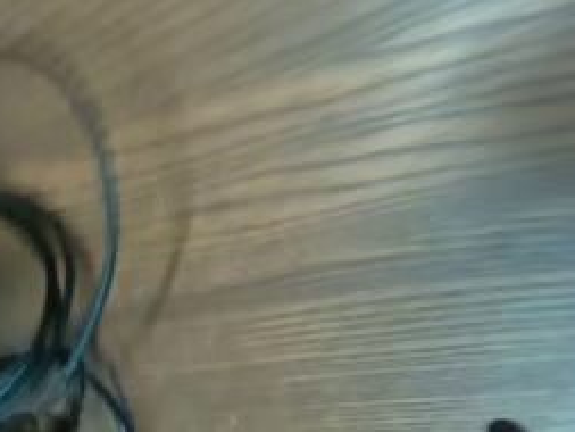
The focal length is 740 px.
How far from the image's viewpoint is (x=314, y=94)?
0.859ft

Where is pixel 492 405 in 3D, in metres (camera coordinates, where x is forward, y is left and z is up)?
(0.273, -0.075, -0.069)

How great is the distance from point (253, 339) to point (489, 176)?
0.392 ft

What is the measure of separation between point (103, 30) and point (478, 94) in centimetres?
14.8

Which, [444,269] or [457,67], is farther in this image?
[444,269]

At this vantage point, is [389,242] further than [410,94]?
Yes

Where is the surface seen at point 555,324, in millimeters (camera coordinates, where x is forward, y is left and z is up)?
(254, -92, -37)

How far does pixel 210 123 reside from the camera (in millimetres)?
282

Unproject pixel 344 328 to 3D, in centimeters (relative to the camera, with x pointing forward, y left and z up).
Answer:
(28.7, -2.2, -4.3)

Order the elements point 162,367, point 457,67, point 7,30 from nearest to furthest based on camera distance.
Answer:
point 457,67 → point 7,30 → point 162,367

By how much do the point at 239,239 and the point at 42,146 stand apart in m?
0.100

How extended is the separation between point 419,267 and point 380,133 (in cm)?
5.1

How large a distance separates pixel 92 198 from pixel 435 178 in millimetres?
149

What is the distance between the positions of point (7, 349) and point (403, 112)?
236mm

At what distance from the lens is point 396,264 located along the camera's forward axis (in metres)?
0.271

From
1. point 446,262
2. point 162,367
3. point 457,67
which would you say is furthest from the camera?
point 162,367

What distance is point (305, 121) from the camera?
0.267 m

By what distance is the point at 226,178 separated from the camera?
0.287 meters

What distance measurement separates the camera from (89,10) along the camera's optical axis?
0.944 feet

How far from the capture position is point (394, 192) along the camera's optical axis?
0.262 m

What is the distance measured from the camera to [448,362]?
27.5 cm

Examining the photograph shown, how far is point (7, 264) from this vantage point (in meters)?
0.349

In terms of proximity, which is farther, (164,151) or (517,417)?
(164,151)
